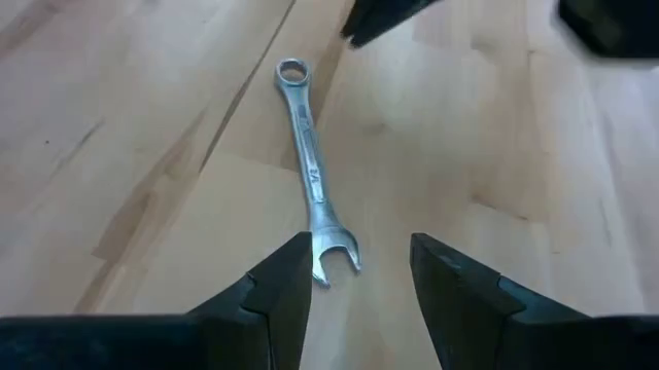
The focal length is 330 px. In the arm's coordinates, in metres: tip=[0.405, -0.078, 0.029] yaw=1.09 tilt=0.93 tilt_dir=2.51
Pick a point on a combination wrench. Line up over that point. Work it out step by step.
Combination wrench: pixel (313, 180)
Where the gripper would land: (341, 278)
Offset right in the image ≈ -0.013 m
Offset up in the image ≈ 0.045 m
Image right, in the arm's axes = (cos(yaw), sin(yaw)) = (cos(1.09), sin(1.09)) = (0.462, 0.887)
Image up, in the arm's axes = (-sin(yaw), cos(yaw)) = (-0.887, 0.462)
Move = offset right × image right + offset up × image up = -0.013 × (0.462, 0.887) + 0.045 × (-0.887, 0.462) = (-0.046, 0.009) m
Target = tip + move = (0.405, -0.078) + (-0.046, 0.009) = (0.359, -0.069) m
Distance to move = √((-0.046)² + 0.009²) = 0.047 m
Lined up to begin with (within 0.02 m)? 0.047 ≥ 0.02, so no
